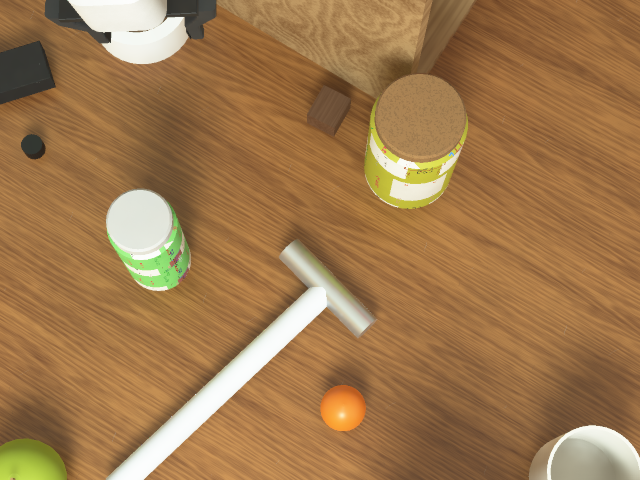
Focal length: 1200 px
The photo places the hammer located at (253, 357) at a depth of 113.8 cm.
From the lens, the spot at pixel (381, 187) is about 116.4 cm away.
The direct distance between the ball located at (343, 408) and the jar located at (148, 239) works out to 24.2 cm.
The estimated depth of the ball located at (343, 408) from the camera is 110.9 cm.
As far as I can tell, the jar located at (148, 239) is 103.4 cm from the camera.
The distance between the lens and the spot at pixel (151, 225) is 103.7 cm.
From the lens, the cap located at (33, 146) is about 119.9 cm away.
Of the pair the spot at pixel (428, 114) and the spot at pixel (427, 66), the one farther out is the spot at pixel (427, 66).
